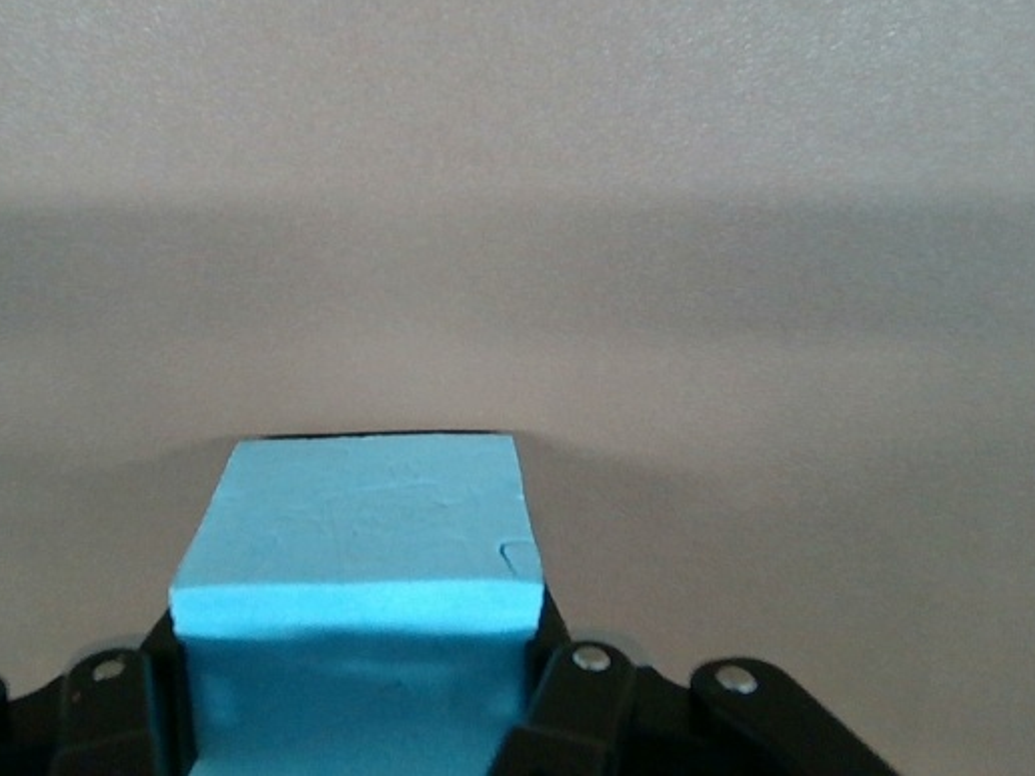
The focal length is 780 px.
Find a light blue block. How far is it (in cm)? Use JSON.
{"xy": [357, 587], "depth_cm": 11.7}
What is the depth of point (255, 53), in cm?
16.4
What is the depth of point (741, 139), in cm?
16.6
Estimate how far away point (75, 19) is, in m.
0.163
